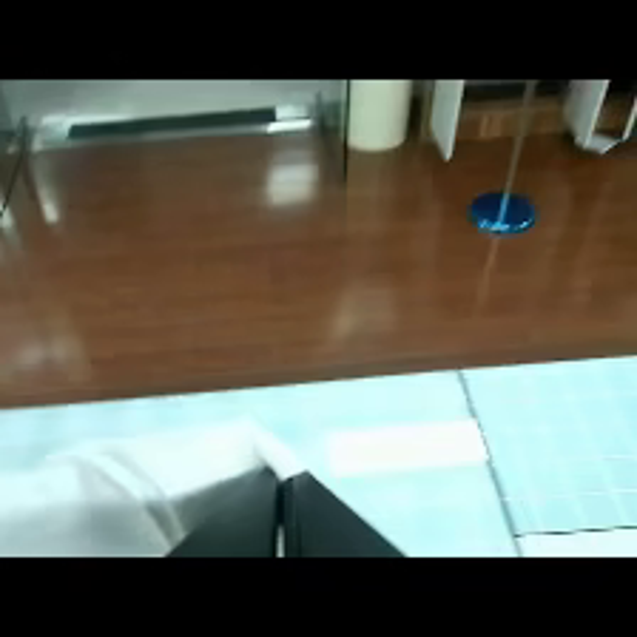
<question>Please report the distance between the lens and the spot at pixel (183, 285).</question>
<answer>Roughly 1013 mm.</answer>
<question>What's the camera depth reading for the spot at pixel (470, 257)?</question>
<answer>Roughly 1035 mm.</answer>
<question>How much larger is the depth of the spot at pixel (169, 115) than that of the spot at pixel (322, 268)?</question>
<answer>Roughly 336 mm.</answer>
<question>Range to the spot at pixel (137, 331)?</question>
<answer>Roughly 947 mm.</answer>
<question>Camera-to-spot at pixel (547, 317) range?</question>
<answer>Roughly 935 mm.</answer>
<question>Does the gap between the lens and the spot at pixel (98, 274) exceed 1400 mm?</question>
<answer>No.</answer>
<question>How far would I have to move to get from the spot at pixel (137, 331) to the spot at pixel (547, 317) in a straight line?</question>
<answer>Roughly 590 mm.</answer>
<question>How much is the distance from the spot at pixel (322, 268) to the spot at pixel (470, 257)?</question>
<answer>Roughly 236 mm.</answer>
